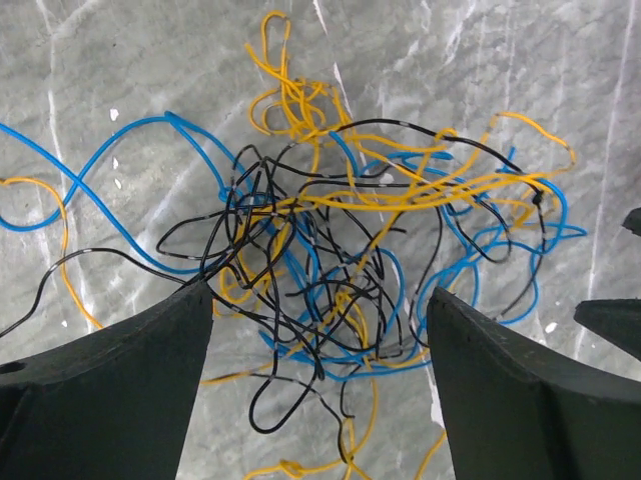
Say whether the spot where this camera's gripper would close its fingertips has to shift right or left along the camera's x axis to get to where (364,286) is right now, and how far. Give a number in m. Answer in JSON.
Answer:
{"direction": "right", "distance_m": 0.023}

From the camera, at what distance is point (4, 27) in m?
0.174

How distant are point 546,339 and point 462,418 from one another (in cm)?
18.8

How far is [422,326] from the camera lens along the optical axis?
0.238m

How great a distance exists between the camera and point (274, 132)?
204 millimetres

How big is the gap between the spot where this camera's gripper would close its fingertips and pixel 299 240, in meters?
0.068

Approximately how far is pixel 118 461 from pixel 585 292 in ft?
0.883

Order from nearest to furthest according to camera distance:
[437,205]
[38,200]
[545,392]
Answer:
1. [545,392]
2. [38,200]
3. [437,205]

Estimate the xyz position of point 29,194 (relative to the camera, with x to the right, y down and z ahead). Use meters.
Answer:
(-0.122, -0.019, 0.185)

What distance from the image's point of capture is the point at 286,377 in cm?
22.5

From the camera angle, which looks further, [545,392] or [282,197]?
[282,197]

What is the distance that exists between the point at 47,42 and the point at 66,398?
16.6cm

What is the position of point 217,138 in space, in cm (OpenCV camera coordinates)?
(-4.6, -4.6, 19.8)

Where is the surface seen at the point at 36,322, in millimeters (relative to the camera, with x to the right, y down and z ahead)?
(-125, 36, 194)

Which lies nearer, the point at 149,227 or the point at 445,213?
the point at 149,227

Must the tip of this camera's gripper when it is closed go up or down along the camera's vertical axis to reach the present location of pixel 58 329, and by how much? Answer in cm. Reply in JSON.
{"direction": "down", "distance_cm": 2.2}

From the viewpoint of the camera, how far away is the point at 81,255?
0.635 feet

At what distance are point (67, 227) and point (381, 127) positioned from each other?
0.150m

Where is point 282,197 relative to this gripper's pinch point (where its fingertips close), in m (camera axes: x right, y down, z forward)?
(-0.018, -0.039, 0.060)

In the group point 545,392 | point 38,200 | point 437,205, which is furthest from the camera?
point 437,205

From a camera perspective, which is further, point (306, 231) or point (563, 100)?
point (563, 100)

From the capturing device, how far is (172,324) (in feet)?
0.372

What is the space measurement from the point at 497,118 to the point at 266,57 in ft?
0.408

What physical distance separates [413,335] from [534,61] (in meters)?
0.163

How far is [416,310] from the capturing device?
0.236 metres

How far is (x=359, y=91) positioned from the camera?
8.25 inches

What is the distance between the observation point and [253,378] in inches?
8.69
